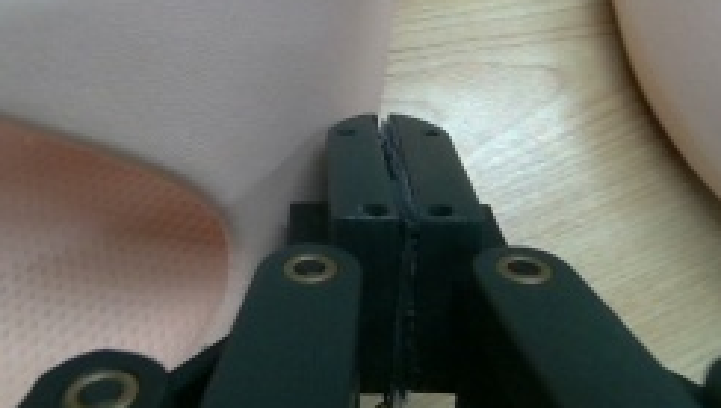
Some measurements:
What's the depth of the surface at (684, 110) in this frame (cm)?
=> The distance from the camera to the surface at (684, 110) is 14.5 centimetres.
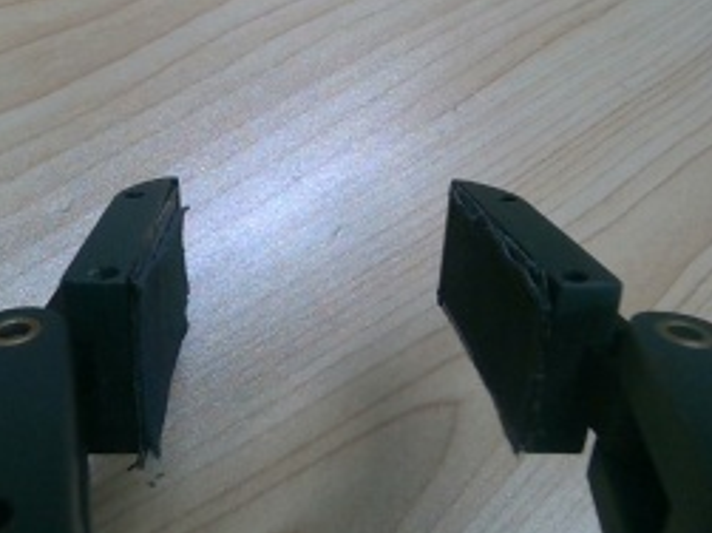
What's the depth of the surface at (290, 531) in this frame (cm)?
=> The distance from the camera to the surface at (290, 531) is 10.7 centimetres.
